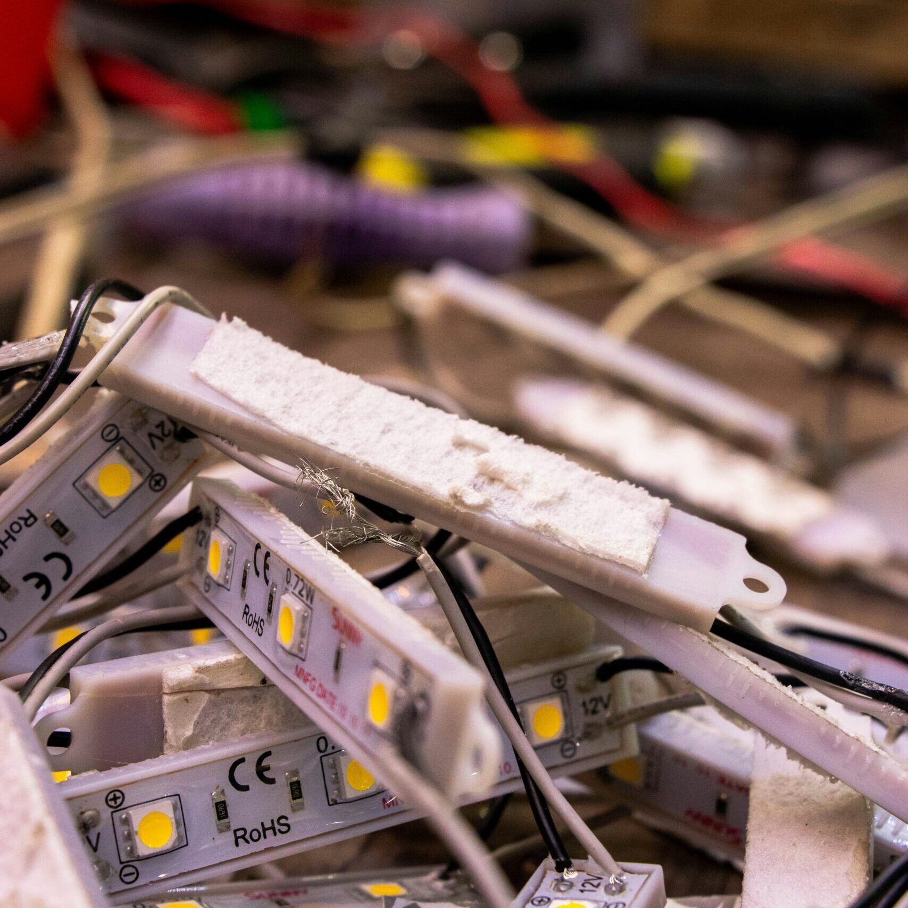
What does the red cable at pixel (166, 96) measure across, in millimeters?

8 millimeters

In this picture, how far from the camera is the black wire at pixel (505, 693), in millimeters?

145 millimeters

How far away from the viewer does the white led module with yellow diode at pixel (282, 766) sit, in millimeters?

145 millimeters

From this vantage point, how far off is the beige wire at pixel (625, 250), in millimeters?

296 millimeters

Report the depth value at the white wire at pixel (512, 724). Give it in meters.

0.14 meters

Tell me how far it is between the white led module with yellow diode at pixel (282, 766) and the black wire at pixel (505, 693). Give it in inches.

1 inch

